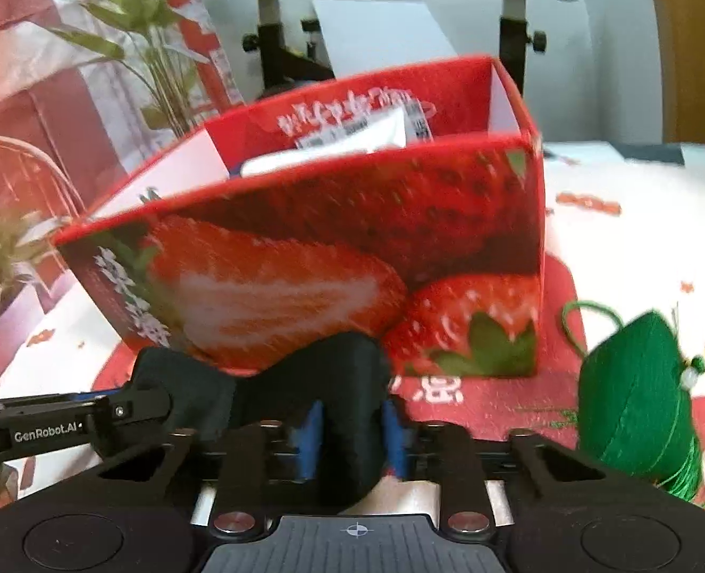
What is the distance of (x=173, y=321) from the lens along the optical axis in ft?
0.80

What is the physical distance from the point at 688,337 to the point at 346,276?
0.20 m

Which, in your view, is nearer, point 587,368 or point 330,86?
point 587,368

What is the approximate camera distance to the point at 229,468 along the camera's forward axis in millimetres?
71

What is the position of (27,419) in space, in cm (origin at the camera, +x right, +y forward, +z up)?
(-13.9, 12.0, -5.3)

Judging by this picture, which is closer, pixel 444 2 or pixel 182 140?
pixel 182 140

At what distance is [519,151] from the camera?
4.74 inches

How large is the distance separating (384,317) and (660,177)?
34.4 cm

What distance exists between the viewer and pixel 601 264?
0.24 m

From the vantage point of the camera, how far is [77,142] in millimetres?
504

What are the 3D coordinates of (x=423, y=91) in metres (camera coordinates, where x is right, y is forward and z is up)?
(0.062, 0.316, 0.172)

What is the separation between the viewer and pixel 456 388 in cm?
20.3

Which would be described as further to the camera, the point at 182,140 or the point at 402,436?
the point at 182,140

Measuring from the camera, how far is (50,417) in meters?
0.13

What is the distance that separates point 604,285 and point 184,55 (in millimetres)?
861

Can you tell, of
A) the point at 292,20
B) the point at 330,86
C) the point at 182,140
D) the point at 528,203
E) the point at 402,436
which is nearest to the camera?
the point at 402,436

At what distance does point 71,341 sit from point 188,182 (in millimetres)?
232

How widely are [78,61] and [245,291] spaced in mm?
626

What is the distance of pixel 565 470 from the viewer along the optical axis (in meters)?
0.07

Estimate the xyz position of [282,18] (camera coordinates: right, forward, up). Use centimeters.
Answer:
(-18.0, 85.2, 70.0)

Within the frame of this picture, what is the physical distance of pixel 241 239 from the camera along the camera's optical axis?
180 mm

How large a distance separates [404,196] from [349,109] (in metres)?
0.24

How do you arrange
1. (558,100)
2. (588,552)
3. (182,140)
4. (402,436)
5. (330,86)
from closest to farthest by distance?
1. (588,552)
2. (402,436)
3. (330,86)
4. (182,140)
5. (558,100)
